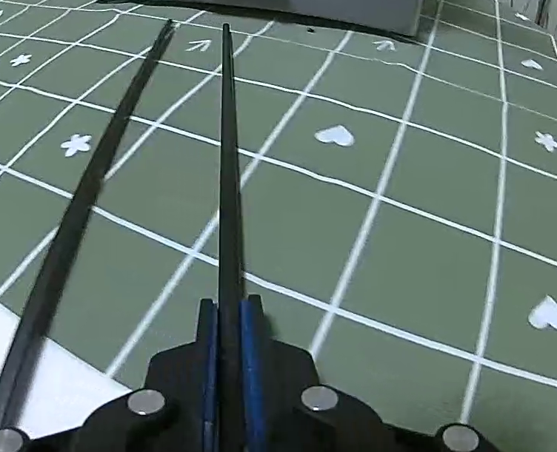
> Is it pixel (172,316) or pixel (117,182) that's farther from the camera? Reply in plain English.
Farther: pixel (117,182)
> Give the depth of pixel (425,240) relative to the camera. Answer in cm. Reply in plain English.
It's roughly 15.3 cm from the lens.
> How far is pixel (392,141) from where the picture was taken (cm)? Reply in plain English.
Pixel (392,141) sits about 18.7 cm away.
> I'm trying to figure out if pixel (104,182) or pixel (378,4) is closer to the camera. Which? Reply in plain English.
Pixel (104,182), it seems.
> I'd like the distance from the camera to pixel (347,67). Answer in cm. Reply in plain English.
Depth: 22.5 cm.
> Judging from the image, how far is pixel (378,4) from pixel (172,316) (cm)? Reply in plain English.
Close to 21.3 cm.
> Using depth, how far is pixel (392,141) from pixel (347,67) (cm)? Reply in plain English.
I'd say 6.2 cm.
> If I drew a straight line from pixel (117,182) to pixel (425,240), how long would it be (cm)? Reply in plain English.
Roughly 11.4 cm.
